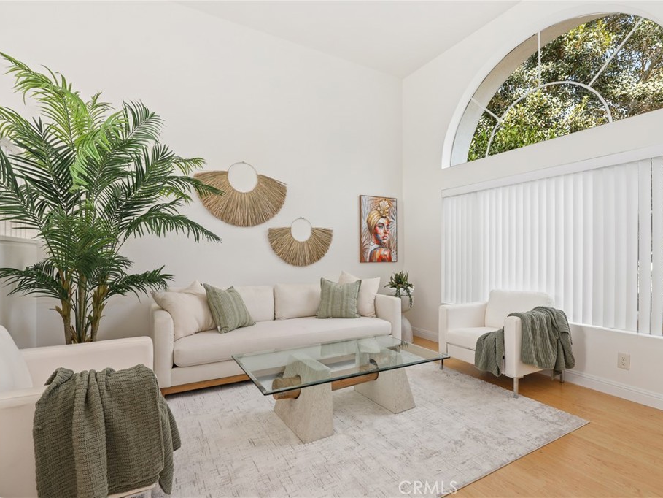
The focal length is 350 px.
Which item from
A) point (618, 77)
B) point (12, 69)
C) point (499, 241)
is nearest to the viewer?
point (12, 69)

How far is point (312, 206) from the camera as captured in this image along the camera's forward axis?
4315mm

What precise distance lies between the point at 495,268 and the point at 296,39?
347 centimetres

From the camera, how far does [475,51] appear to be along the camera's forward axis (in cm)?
393

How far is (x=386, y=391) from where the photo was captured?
2460 mm

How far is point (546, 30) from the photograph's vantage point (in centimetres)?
336

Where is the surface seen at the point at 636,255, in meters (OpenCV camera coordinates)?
(2.31, 0.05, 2.61)

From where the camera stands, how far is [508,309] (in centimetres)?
328

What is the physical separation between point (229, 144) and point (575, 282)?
364 centimetres

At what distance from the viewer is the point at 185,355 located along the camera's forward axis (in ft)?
8.90

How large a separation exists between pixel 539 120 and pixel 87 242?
12.9 feet

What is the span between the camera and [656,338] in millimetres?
2476

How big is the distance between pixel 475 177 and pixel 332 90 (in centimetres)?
208

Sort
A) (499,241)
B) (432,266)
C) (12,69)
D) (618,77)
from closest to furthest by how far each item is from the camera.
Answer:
(12,69) < (618,77) < (499,241) < (432,266)

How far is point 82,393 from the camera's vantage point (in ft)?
4.12

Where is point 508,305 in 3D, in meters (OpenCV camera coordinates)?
(1.68, 0.54, 3.29)

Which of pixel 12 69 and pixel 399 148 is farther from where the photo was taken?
pixel 399 148

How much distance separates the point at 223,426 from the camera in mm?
2255

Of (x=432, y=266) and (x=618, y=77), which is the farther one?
(x=432, y=266)

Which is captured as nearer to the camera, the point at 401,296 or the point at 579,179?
the point at 579,179

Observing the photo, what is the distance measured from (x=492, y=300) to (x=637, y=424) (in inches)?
56.7

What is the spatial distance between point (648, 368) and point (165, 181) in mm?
3738

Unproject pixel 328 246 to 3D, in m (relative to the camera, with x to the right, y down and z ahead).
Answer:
(-0.03, -0.03, 4.40)
